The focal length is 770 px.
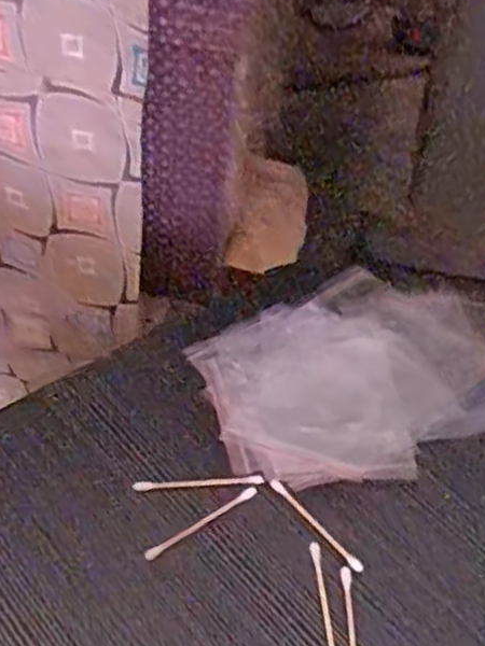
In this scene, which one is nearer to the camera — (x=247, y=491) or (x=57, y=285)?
(x=247, y=491)

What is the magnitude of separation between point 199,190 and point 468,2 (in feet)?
1.208

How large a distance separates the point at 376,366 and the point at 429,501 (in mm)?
106

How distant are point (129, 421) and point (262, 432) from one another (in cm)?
7.5

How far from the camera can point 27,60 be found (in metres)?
0.529

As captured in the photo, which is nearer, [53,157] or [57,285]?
[53,157]

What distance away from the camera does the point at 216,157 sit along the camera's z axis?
58.6cm

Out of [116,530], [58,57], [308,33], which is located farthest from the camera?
[308,33]

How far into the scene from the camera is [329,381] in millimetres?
473

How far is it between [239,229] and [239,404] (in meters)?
0.233

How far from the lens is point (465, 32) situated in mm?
820

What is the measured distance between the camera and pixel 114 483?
40.9 centimetres

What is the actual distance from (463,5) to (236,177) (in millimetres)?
340

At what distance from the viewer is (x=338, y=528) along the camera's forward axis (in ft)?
1.308

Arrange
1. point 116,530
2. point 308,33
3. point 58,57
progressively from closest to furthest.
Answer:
point 116,530 → point 58,57 → point 308,33

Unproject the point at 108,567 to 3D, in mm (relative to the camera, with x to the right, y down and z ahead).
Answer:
(-70, 127, 385)

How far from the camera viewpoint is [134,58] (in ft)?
1.674

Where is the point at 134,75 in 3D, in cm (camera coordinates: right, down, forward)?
(-6.7, -15.0, 51.6)

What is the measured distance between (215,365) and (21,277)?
262 mm

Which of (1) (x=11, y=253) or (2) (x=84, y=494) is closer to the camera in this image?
(2) (x=84, y=494)

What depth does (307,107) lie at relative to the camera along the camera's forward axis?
0.640 meters

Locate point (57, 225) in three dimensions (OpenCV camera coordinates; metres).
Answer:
(-0.139, -0.070, 0.603)

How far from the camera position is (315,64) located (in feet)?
2.059
